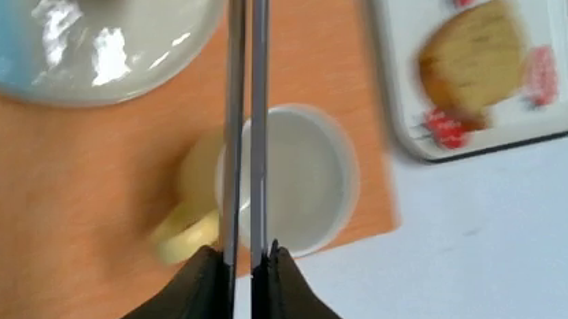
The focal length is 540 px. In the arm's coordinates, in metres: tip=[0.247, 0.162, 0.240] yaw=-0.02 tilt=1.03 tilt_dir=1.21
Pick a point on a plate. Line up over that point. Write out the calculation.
Plate: pixel (37, 41)
Spot straight below the gripper: (93, 240)
Gap right in the image ≈ -0.037 m
Gap up in the image ≈ 0.116 m
Image right, in the arm's axes = (cos(yaw), sin(yaw)) = (cos(-0.02), sin(-0.02)) = (1.000, -0.020)
Image up, in the arm's axes = (-sin(yaw), cos(yaw)) = (0.020, 1.000)
Move = gap right × image right + gap up × image up = -0.037 × (1.000, -0.020) + 0.116 × (0.020, 1.000) = (-0.035, 0.117) m
Target = tip + move = (0.247, 0.162) + (-0.035, 0.117) = (0.212, 0.279) m
Length of the move = √((-0.035)² + 0.117²) = 0.122 m
Already lined up (within 0.02 m)? 0.122 ≥ 0.02, so no
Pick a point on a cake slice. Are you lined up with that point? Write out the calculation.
Cake slice: pixel (472, 62)
Spot straight below the gripper: (93, 240)
Gap right in the image ≈ 0.306 m
Gap up in the image ≈ 0.153 m
Image right, in the arm's axes = (cos(yaw), sin(yaw)) = (cos(-0.02), sin(-0.02)) = (1.000, -0.020)
Image up, in the arm's axes = (-sin(yaw), cos(yaw)) = (0.020, 1.000)
Move = gap right × image right + gap up × image up = 0.306 × (1.000, -0.020) + 0.153 × (0.020, 1.000) = (0.309, 0.147) m
Target = tip + move = (0.247, 0.162) + (0.309, 0.147) = (0.556, 0.309) m
Length of the move = √(0.309² + 0.147²) = 0.342 m
Lined up (within 0.02 m)? 0.342 ≥ 0.02, so no
